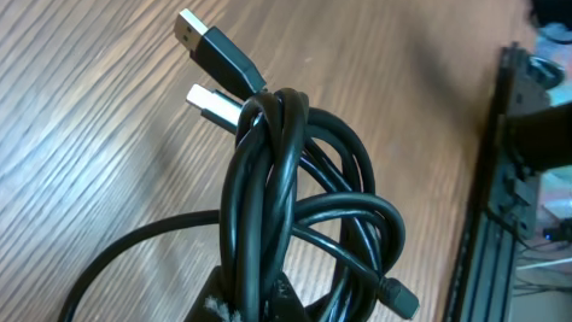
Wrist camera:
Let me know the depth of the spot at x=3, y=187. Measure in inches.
roughly 8.8 inches

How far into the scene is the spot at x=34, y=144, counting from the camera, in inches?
roughly 9.4 inches

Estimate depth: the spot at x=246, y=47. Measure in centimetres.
roughly 33.2 centimetres

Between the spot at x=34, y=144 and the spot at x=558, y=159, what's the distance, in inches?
roughly 17.8 inches

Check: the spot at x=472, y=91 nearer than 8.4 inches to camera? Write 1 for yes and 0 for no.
0

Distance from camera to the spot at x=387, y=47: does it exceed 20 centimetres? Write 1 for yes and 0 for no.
1

